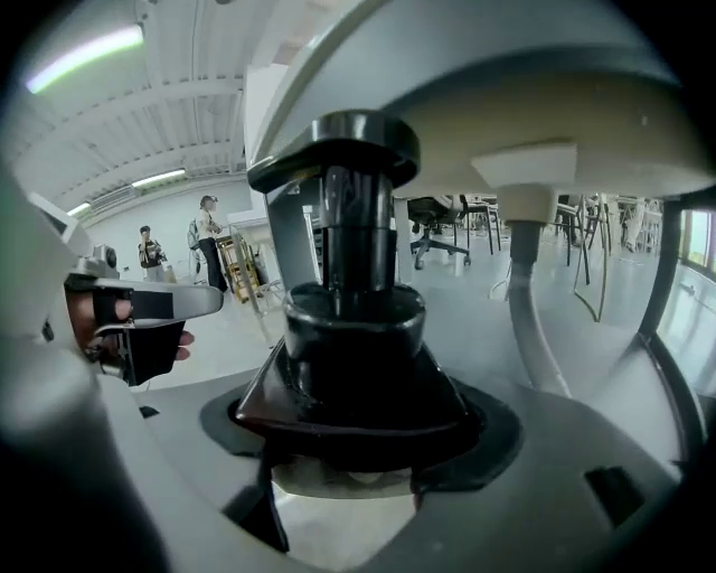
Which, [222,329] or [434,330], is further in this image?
[222,329]

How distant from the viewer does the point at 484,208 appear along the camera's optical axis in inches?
44.52

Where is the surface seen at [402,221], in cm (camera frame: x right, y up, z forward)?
(13.5, 19.1, 46.8)

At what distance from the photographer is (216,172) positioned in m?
3.01

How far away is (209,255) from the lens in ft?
6.71

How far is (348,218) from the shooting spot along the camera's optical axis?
0.07 metres

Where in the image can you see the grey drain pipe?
[528, 303]

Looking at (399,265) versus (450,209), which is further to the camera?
(450,209)

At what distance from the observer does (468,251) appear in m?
1.03

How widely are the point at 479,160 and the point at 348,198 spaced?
0.403 feet

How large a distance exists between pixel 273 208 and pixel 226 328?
163.1cm

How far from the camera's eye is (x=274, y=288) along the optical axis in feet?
4.86

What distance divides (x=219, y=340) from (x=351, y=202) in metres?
1.68

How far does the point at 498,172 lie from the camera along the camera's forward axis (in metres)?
0.11

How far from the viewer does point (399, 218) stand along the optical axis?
46.3 centimetres

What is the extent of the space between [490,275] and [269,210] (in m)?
1.11

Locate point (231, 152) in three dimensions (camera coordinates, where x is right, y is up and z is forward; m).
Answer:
(-2.528, 2.706, 2.418)

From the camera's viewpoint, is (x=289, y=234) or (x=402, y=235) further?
(x=402, y=235)
